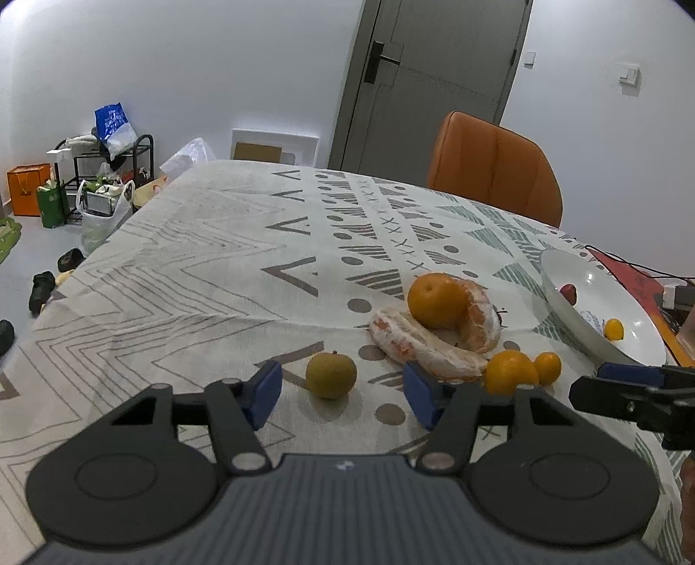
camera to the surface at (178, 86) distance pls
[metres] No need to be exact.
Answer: 1.25
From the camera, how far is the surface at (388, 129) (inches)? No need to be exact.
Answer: 60
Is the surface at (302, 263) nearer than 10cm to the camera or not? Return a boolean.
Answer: False
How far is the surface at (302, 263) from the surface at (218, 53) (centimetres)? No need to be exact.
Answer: 158
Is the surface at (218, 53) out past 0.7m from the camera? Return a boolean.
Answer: True
